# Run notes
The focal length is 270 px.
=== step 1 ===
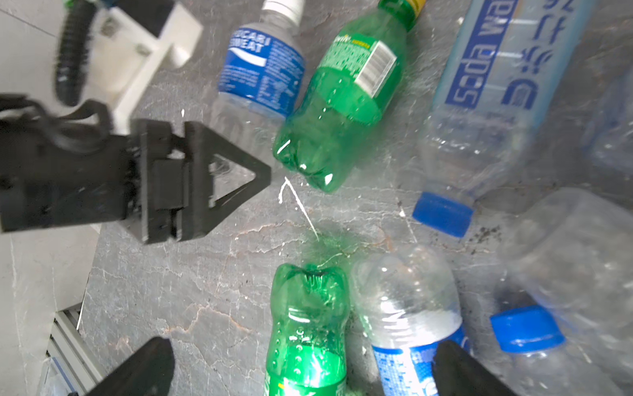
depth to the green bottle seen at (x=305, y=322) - 19 centimetres.
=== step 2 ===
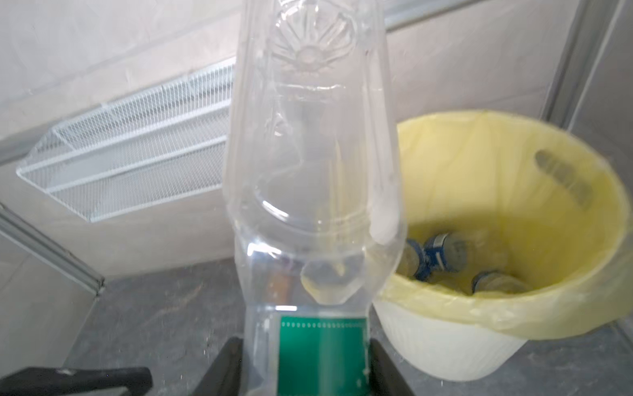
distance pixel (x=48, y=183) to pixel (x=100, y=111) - 14 centimetres.
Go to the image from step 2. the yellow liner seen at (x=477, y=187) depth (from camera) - 44 centimetres.
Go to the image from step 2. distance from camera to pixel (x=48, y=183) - 43 centimetres.
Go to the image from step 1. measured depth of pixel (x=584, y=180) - 17 centimetres.
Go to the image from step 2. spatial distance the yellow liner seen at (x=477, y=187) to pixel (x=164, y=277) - 77 centimetres.
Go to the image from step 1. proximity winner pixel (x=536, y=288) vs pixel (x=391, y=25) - Pixel (x=536, y=288).
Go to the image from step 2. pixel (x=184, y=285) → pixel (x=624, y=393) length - 82 centimetres.
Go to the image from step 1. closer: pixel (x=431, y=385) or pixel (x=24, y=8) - Pixel (x=431, y=385).
